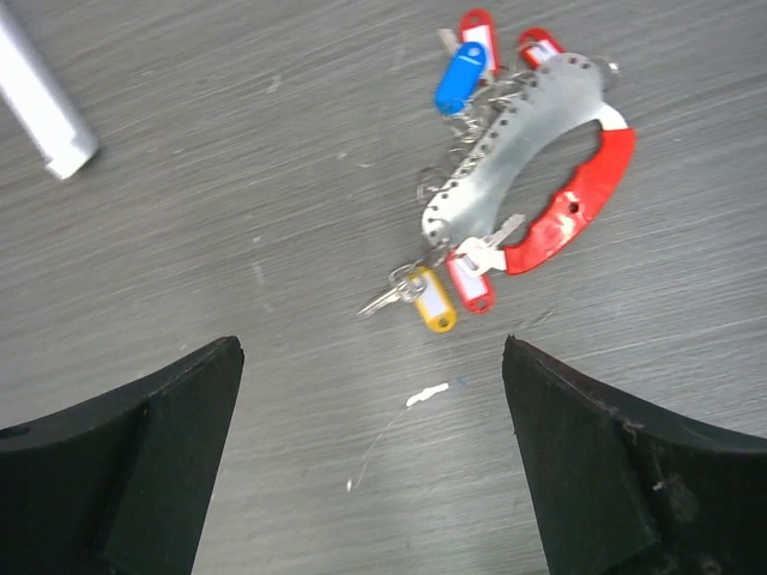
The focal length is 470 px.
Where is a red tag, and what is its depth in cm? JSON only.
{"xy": [536, 44], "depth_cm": 30.1}
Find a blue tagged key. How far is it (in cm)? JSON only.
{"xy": [464, 71], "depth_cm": 30.8}
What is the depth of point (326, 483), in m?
0.349
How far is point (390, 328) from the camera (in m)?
0.334
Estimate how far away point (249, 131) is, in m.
0.342
